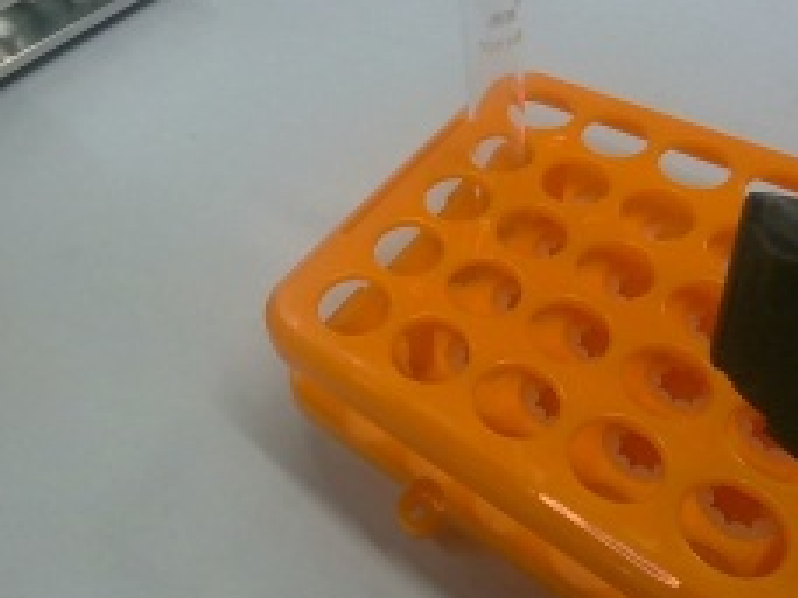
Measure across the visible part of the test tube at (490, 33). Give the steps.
Physical size: about 1.4 cm
Edges: (463, 34), (523, 32)
Size in the image = sqrt((523 - 463)^2 + (34 - 32)^2) = 60 px
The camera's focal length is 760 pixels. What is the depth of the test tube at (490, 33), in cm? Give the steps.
Depth = focal length * physical size / size in the image = 760 * 1.4 / 60 = 17.7 cm
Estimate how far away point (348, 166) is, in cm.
29.5
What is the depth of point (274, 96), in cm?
33.2
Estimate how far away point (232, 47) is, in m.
0.362
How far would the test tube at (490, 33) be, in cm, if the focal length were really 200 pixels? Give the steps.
Depth = focal length * physical size / size in the image = 200 * 1.4 / 60 = 4.7 cm
